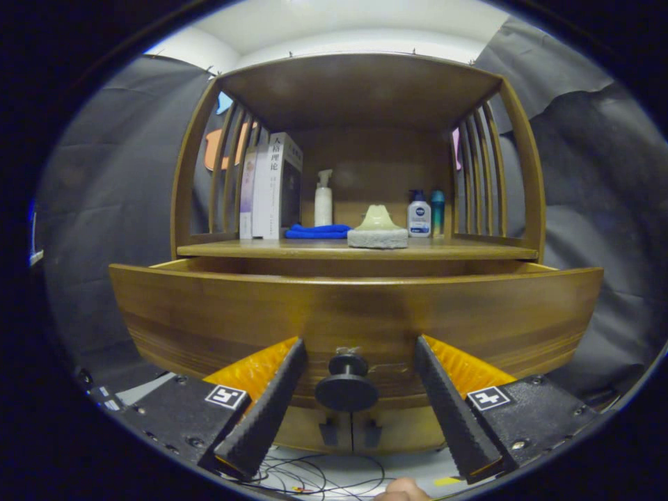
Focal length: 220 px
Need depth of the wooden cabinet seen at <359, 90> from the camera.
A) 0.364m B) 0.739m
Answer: A)
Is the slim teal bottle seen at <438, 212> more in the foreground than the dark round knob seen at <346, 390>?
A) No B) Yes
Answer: A)
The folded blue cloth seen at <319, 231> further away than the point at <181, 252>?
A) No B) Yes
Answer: B)
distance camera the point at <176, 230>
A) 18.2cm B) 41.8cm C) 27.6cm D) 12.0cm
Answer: C)
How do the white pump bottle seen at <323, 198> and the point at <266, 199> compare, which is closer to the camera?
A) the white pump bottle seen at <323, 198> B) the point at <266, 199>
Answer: B)
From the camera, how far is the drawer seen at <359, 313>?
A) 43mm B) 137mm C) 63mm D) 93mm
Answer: B)
